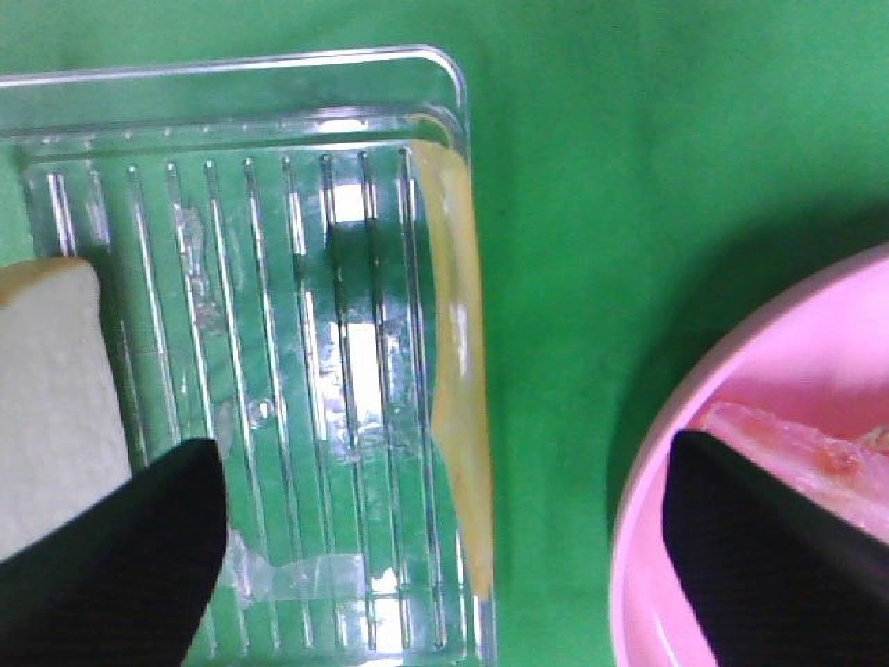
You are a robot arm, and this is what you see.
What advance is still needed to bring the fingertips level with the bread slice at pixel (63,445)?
~54 mm

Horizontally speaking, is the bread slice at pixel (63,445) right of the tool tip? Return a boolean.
false

